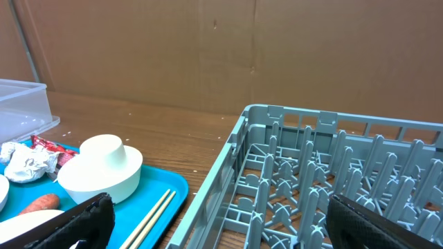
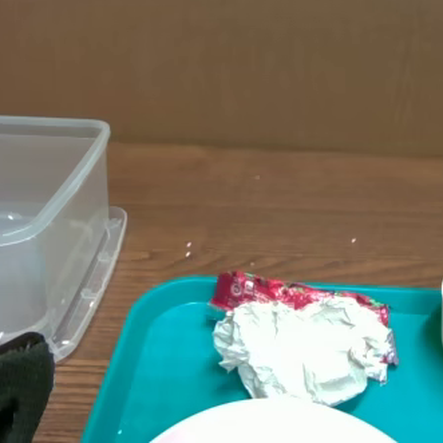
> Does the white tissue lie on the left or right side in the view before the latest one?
Left
